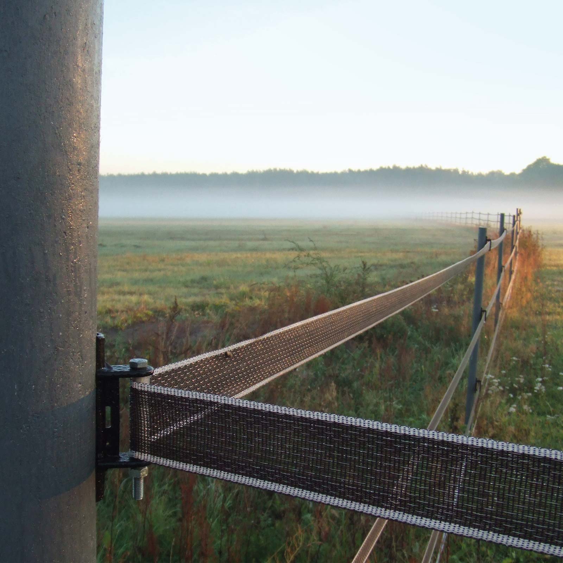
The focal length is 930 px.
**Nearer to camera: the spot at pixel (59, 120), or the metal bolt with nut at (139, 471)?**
the spot at pixel (59, 120)

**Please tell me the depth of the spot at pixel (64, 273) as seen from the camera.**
34.4cm

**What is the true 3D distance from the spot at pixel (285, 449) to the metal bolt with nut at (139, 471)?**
6.8cm

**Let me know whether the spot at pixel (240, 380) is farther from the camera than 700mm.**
no

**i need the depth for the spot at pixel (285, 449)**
37.1cm

